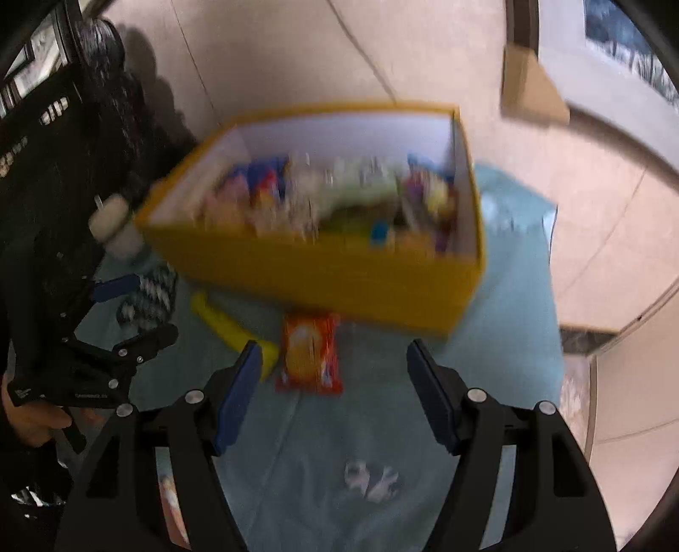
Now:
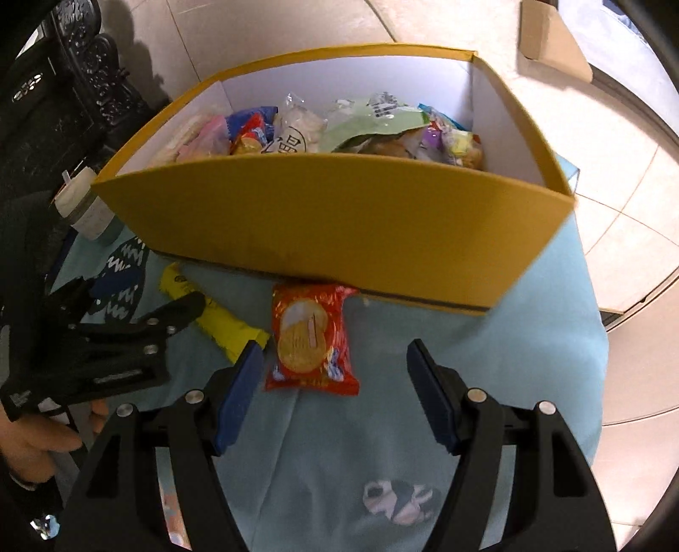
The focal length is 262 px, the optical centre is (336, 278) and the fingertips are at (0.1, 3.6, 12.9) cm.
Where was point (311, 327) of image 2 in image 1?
[311, 345]
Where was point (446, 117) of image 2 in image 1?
[431, 168]
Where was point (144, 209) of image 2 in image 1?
[180, 251]
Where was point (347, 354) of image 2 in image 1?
[336, 365]
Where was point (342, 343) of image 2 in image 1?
[333, 357]
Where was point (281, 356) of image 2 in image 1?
[288, 366]
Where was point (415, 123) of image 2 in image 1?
[390, 194]
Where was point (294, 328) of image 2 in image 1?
[298, 345]
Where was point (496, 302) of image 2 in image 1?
[454, 330]
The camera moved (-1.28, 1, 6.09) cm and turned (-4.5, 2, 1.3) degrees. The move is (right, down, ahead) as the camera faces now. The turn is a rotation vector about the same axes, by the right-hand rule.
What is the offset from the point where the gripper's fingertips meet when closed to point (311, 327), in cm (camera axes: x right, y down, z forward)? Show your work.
Match in image 1: (311, 345)
Lens distortion: small
Corrected for the turn = (311, 345) rotated by (4.5, -2, -1.3) degrees = (304, 324)
Parallax in x = 304 - 311 = -7 px, too small to triangulate
Depth ≈ 15.7 cm
Right of the camera = (x - centre x) · depth / focal length = (311 - 336) · 15.7 / 262 = -1.5 cm
Down from the camera = (y - centre y) · depth / focal length = (327 - 278) · 15.7 / 262 = 2.9 cm
Offset = (right, down, depth) - fingertips = (-1.5, 2.9, 15.7) - (0.1, 3.6, 12.9) = (-1.6, -0.7, 2.8) cm
Between the fingers? no
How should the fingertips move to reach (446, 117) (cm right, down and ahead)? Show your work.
Match in image 1: (431, 168)
Lens distortion: too large to triangulate
Depth ≈ 22.7 cm
Right of the camera ≈ 11.9 cm
Down from the camera ≈ -17.4 cm
Offset = (right, down, depth) - fingertips = (11.9, -17.4, 22.7) - (0.1, 3.6, 12.9) = (11.8, -21.0, 9.8) cm
Between the fingers? no
